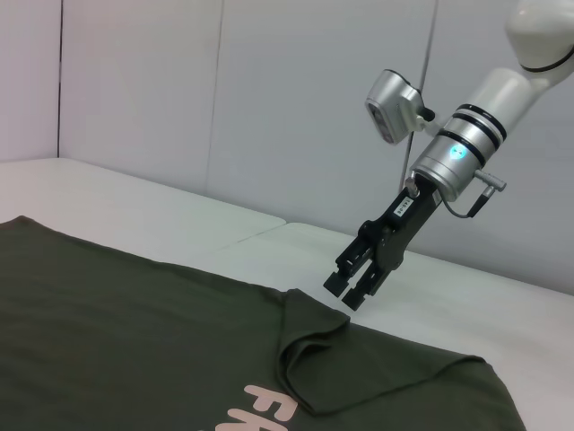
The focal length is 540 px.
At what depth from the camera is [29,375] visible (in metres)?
0.419

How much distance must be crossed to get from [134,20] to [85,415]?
0.813 m

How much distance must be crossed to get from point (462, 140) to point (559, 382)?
250 mm

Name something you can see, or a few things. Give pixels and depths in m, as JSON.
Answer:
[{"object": "cloth", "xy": [135, 340], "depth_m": 0.489}, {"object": "pale wall", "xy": [224, 107], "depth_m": 0.972}]

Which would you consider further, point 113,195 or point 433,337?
point 113,195

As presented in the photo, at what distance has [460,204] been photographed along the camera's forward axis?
830 millimetres

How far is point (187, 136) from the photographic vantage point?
1.017 metres

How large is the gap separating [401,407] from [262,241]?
0.407m

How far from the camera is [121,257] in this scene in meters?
0.666

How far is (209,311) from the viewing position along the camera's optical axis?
22.19 inches

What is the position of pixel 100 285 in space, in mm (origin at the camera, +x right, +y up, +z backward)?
(-194, -71, -588)

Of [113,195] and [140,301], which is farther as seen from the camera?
[113,195]

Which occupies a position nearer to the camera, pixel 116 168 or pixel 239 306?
pixel 239 306

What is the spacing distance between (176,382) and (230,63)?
64.8cm

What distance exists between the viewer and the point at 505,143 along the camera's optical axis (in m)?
0.786

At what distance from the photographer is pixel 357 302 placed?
23.04 inches

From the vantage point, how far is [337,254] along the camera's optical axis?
808mm

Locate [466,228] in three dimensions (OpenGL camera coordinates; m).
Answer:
(0.283, -0.015, -0.835)
